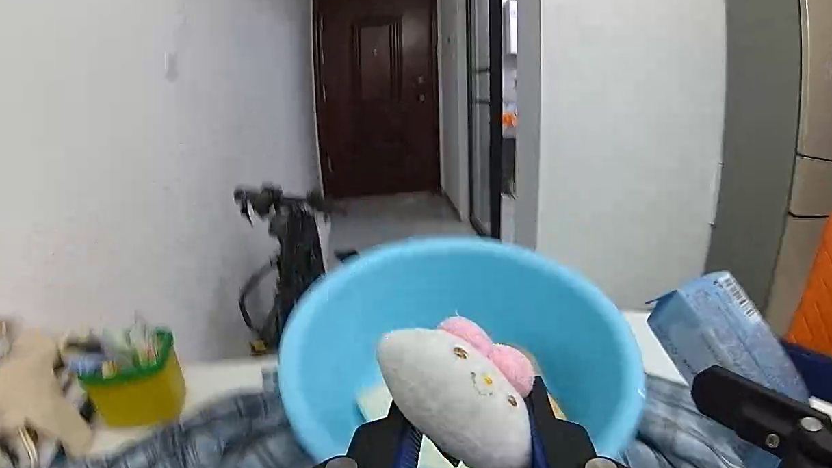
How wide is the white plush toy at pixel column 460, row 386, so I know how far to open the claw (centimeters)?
About 4.1 cm, judging by the image.

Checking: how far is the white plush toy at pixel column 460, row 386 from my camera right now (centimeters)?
9.2 cm from the camera.

